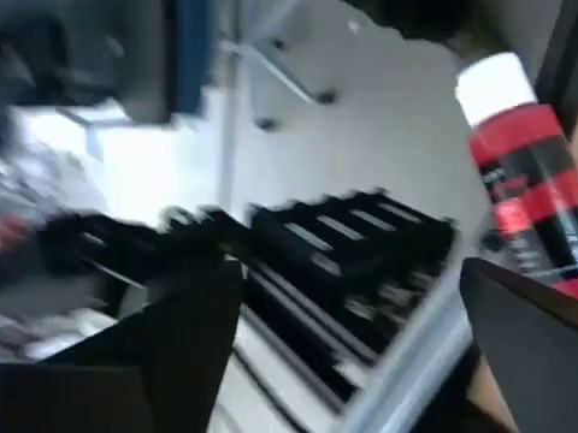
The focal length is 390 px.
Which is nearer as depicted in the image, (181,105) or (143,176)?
(181,105)

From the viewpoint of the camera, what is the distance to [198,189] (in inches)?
93.16

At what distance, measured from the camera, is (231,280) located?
95 millimetres

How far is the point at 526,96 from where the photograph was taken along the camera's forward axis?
14.2cm

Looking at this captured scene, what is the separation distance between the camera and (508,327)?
85 mm

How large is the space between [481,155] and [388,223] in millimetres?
226

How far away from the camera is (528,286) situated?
0.083 m

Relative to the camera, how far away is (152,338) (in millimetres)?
66

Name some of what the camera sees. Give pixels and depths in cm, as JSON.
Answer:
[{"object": "red paint bottle", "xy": [538, 181], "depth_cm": 13.7}]

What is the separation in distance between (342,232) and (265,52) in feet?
4.787

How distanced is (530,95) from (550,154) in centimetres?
2.5

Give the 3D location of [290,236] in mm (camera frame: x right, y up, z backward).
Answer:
(2, -17, -333)

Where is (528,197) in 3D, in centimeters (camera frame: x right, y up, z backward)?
(9.0, 0.7, -13.9)

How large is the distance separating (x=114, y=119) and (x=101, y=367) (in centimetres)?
144.7

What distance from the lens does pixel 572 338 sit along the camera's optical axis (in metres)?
0.066

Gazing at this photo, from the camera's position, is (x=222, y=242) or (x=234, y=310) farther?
(x=222, y=242)

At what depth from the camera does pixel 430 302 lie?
0.549 ft

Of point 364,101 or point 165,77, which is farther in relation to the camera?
point 364,101
